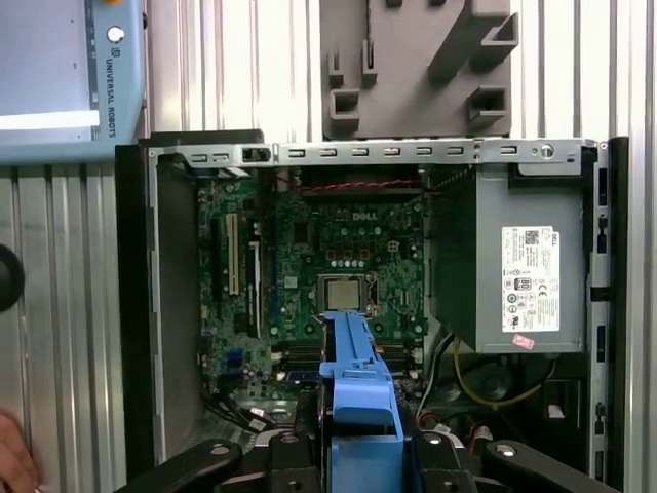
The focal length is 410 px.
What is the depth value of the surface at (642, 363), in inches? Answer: 17.9 inches
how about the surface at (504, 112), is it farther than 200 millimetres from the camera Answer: yes
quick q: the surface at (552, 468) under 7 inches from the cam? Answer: yes
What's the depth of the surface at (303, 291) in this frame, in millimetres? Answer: 442 millimetres
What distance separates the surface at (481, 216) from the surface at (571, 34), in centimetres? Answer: 30.2 centimetres
